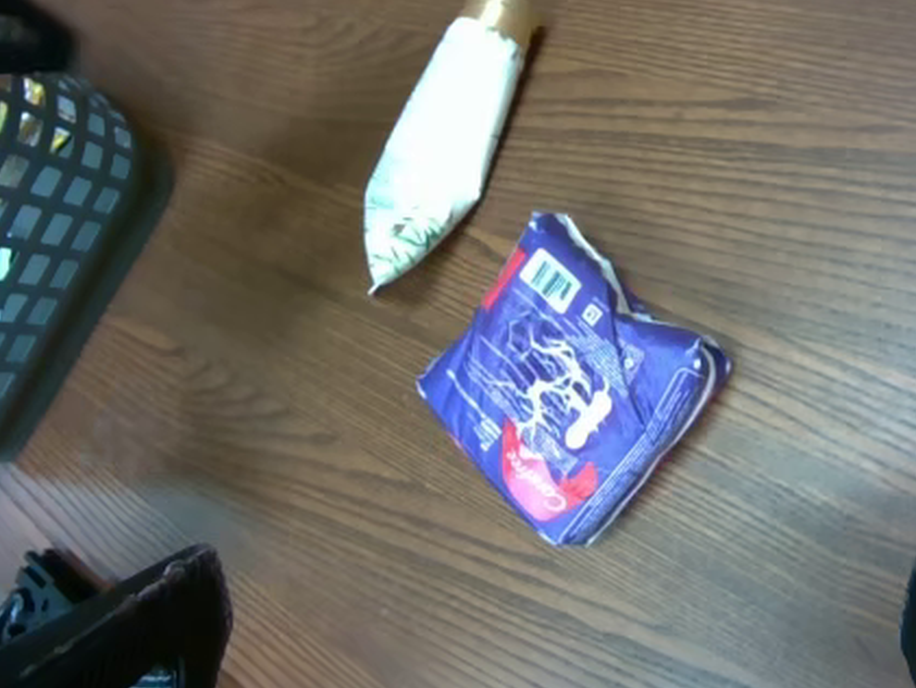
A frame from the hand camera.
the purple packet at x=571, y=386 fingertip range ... 24.9 centimeters
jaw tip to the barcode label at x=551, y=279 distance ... 27.1 centimeters
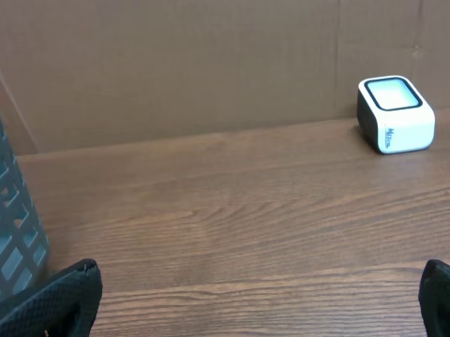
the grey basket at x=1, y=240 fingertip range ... 26.6 centimeters
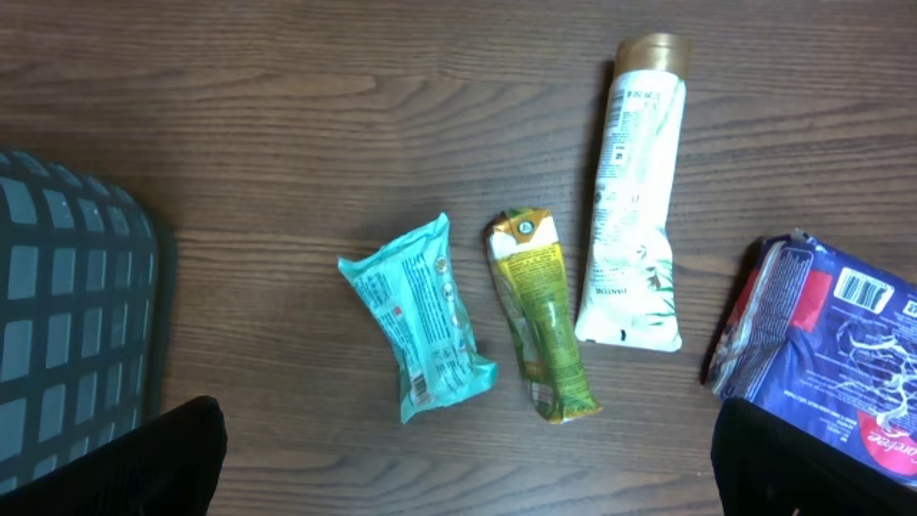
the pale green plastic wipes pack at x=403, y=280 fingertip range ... 22.8 centimeters
